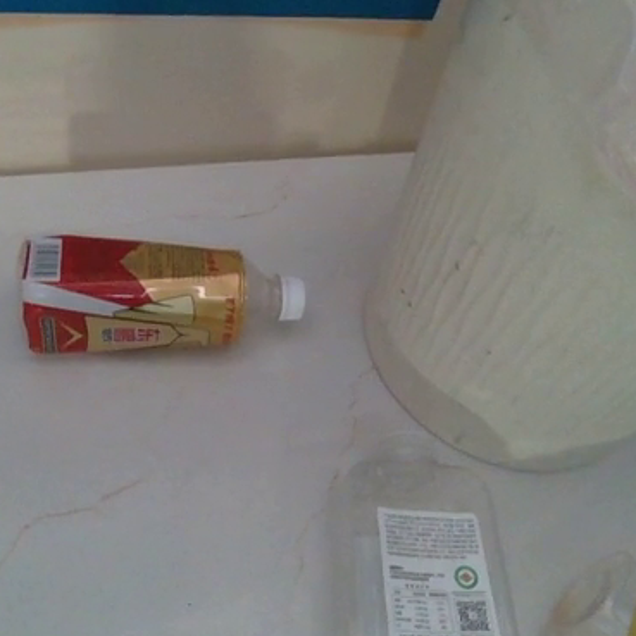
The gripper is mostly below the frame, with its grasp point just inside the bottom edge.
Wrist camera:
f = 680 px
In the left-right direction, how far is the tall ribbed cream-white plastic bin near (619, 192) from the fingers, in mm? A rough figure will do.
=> right by 135
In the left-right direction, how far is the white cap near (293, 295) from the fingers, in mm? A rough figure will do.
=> right by 4
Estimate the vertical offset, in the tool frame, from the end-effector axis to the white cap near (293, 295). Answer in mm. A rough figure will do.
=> down by 82
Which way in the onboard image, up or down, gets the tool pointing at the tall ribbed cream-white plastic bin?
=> up
